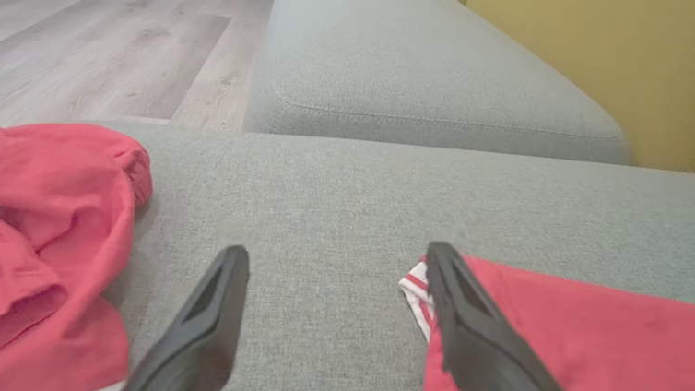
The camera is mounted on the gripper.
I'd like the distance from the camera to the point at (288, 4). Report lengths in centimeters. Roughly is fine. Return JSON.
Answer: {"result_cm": 103}
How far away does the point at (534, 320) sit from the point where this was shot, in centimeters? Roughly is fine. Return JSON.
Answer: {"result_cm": 18}
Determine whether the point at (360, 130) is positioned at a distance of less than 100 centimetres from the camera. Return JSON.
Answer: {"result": true}
